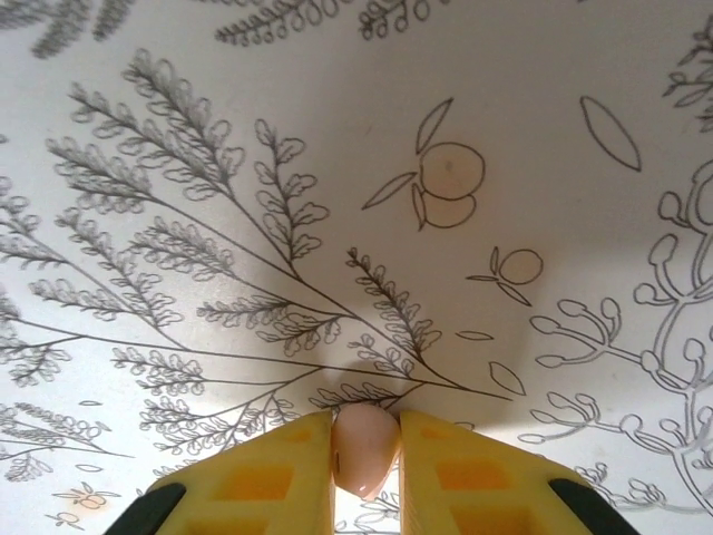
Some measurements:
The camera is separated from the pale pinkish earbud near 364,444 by 8.3cm.
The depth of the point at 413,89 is 5.7cm.
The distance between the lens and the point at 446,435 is 7.8cm.
